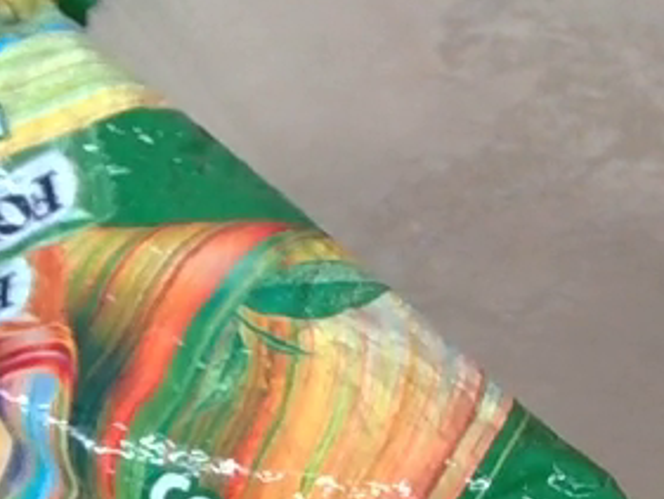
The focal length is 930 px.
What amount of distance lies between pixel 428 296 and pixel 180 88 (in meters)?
0.289

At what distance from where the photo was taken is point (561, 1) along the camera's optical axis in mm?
448

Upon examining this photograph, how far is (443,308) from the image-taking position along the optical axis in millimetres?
354

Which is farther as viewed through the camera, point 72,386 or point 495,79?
point 495,79

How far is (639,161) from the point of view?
0.351 m

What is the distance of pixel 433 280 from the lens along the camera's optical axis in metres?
0.367

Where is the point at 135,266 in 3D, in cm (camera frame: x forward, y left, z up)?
(13.1, 2.6, -0.3)

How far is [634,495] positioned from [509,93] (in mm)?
214

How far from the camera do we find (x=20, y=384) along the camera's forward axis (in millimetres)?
129

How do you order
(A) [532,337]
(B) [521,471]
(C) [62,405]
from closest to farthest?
1. (B) [521,471]
2. (C) [62,405]
3. (A) [532,337]

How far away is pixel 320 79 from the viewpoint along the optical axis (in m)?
0.515

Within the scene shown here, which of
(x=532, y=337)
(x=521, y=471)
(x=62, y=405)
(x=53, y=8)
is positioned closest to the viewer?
(x=521, y=471)

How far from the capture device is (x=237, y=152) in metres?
0.510

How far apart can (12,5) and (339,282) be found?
76 millimetres

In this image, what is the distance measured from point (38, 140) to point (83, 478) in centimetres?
5.1

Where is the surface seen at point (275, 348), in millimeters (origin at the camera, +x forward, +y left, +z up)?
(118, 7, -13)

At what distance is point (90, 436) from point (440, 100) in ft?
1.139

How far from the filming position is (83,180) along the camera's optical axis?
139mm

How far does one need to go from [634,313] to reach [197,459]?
22.4 cm

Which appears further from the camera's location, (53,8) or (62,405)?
(53,8)

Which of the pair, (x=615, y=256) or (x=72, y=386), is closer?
(x=72, y=386)

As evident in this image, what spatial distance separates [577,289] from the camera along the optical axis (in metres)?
0.325

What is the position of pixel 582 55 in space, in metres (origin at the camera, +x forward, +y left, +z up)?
(0.412, -0.111, 0.085)
